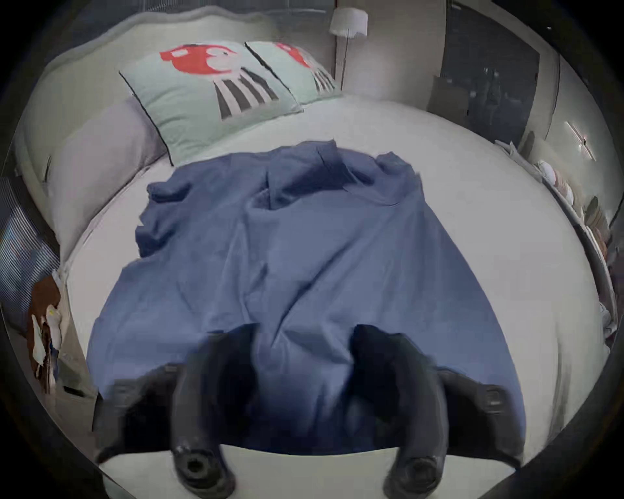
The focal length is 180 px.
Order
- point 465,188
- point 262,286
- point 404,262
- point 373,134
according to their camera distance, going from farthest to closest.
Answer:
point 373,134 > point 465,188 > point 404,262 > point 262,286

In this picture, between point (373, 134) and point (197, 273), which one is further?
point (373, 134)

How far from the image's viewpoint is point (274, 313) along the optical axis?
0.13 metres

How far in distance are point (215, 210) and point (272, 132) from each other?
0.805 feet

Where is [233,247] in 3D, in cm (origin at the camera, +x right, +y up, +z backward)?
(-7.4, 0.2, -16.3)

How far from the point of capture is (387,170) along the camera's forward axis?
239 mm

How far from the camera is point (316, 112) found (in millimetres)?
456

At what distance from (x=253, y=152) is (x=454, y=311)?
1.094ft

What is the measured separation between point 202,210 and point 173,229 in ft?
0.14

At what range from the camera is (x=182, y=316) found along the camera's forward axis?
0.12 m

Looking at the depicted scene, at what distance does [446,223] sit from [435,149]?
0.27 metres

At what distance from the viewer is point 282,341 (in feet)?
0.38

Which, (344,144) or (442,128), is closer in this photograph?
(344,144)

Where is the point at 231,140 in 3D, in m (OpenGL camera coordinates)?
(-0.168, 0.226, -0.317)

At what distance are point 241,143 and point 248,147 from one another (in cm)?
3.1

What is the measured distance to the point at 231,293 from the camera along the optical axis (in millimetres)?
139

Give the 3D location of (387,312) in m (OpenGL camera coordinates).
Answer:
(0.061, -0.051, -0.138)

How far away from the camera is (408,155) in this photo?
275mm

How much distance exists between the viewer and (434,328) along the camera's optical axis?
127mm

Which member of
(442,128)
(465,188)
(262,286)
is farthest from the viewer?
(442,128)

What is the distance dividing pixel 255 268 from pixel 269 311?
4.1 centimetres

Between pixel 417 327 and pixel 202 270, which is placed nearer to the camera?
pixel 417 327

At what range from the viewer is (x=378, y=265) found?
0.16 metres
